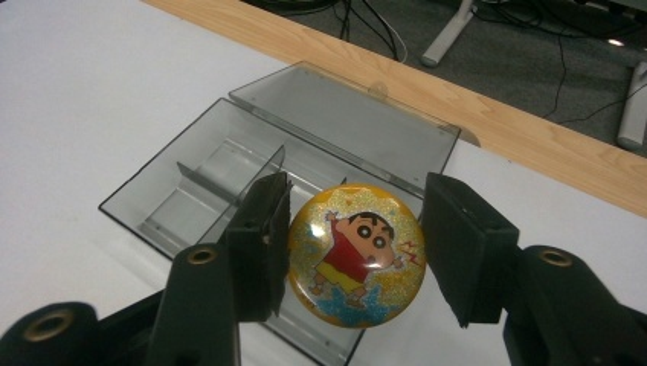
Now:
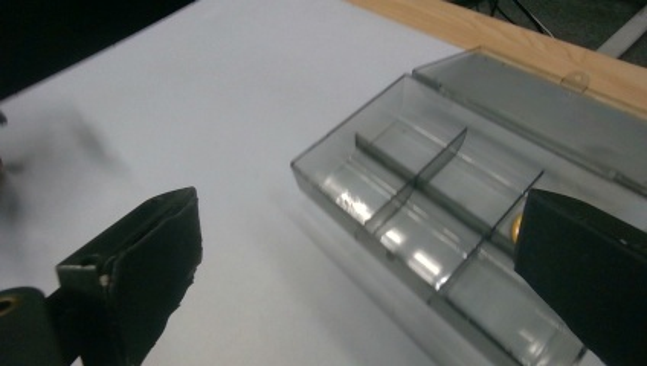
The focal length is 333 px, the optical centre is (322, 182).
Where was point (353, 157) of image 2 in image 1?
[181, 184]
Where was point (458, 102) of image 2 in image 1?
[270, 123]
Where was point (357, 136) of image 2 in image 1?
[179, 164]
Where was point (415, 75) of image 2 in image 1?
[232, 97]
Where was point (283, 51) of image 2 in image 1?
[102, 71]
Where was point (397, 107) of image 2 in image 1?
[221, 129]
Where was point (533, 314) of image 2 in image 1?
hidden
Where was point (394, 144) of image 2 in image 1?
[223, 165]
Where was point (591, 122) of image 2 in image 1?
[390, 126]
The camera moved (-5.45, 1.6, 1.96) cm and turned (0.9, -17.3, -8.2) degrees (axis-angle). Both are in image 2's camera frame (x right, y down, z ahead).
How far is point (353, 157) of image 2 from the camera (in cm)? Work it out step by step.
Same point in image 1: (181, 184)
Lens distortion: small
Without the rotation = (181, 184) rotated by (-0.9, 17.3, 8.2) degrees = (289, 177)
Disparity in x = 289 − 353 = -64 px
Pixels from centre = 289 − 322 = -33 px
Depth = (focal length × move right − pixels from centre × move ahead) / disparity = (333 × (-5.45) − (-33) × 1.96) / (-64) = (-1814.85 − (-64.68)) / (-64) = -1750.17 / (-64) = 27.3 cm
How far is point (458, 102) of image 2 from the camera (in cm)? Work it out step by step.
Same point in image 1: (270, 123)
Lens distortion: small
Without the rotation = (270, 123) rotated by (-0.9, 17.3, 8.2) degrees = (380, 129)
Disparity in x = 380 − 458 = -78 px
Pixels from centre = 380 − 322 = 58 px
Depth = (focal length × move right − pixels from centre × move ahead) / disparity = (333 × (-5.45) − 58 × 1.96) / (-78) = (-1814.85 − 113.68) / (-78) = -1928.53 / (-78) = 24.7 cm
